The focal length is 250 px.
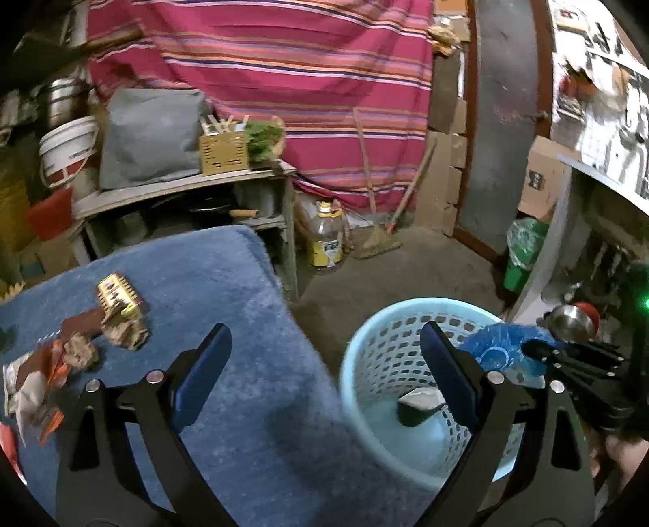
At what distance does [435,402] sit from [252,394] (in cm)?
30.7

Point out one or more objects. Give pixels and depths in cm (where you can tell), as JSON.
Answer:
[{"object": "gold wrapper", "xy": [118, 294], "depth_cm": 27.0}, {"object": "light blue plastic basket", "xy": [365, 337], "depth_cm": 25.9}, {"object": "shelf", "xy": [182, 186], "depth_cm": 64.0}, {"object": "crumpled blue plastic bag", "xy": [499, 353], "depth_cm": 17.0}, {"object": "dark cup", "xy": [413, 412], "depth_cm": 33.5}, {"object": "white bucket", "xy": [67, 150]}]

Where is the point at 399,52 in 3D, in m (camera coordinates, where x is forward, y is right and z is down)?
(1.028, 0.427, -1.178)

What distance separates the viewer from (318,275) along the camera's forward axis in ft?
3.95

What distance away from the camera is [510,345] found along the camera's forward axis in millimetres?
169

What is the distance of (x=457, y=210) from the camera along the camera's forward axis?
1.49 metres

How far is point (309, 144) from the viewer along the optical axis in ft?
3.83

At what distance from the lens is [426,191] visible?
1.58 m

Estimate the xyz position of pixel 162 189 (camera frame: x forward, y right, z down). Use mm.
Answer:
(622, -488, -209)

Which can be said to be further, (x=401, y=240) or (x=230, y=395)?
(x=401, y=240)

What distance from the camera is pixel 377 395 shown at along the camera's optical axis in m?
0.38

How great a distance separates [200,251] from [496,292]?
1.34 m

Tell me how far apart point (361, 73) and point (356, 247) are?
0.97 m

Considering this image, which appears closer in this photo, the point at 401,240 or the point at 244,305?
the point at 244,305

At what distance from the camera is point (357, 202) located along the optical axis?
1406mm

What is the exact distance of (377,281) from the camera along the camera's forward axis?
1.18 metres

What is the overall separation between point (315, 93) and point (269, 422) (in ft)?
4.12

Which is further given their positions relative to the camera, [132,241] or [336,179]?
[336,179]
